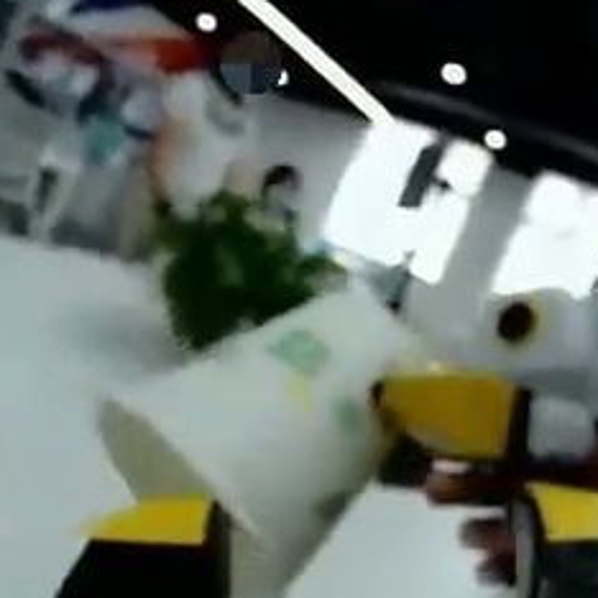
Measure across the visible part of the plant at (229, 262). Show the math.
Physical span ≈ 23.8 cm
Edges: (164, 292), (293, 235)
Span in pixels = √((293 - 164)² + (292 - 235)²) = 141 px
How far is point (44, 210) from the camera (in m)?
2.57
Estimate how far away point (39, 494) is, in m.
0.40
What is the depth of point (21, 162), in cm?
248.1
